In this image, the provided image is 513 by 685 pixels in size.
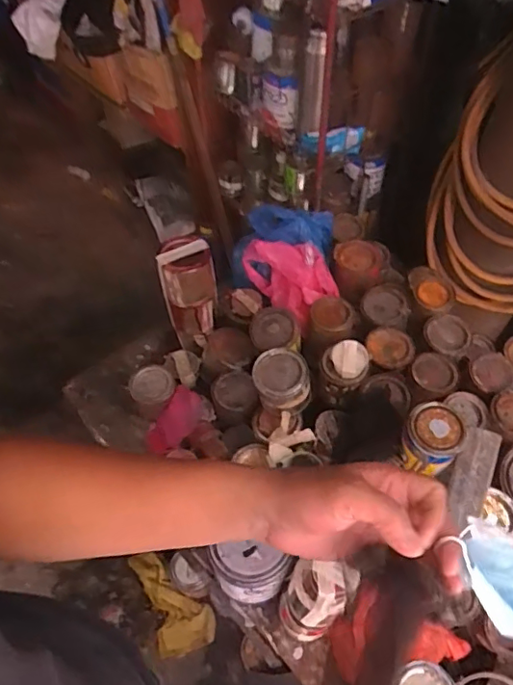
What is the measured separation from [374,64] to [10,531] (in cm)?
114.2

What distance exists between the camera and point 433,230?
1115mm

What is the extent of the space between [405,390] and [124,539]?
1.503 ft

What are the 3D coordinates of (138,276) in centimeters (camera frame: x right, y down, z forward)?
(-41.9, -22.8, 207.3)

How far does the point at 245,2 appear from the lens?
1.268 meters

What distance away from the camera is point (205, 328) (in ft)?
2.831

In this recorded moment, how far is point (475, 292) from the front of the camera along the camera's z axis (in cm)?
109.6

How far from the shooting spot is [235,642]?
4.391 ft

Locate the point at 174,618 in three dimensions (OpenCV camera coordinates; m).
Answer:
(-0.197, 0.699, 1.335)

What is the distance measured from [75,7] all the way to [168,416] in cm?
116.7

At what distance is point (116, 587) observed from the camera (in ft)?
4.565

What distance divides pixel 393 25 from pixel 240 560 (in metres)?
1.086

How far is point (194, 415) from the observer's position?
0.837m

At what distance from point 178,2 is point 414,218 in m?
0.749

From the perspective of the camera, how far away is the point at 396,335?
0.788 metres

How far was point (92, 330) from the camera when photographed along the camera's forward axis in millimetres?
1961

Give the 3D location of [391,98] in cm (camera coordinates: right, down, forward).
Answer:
(31.3, -54.2, 122.6)
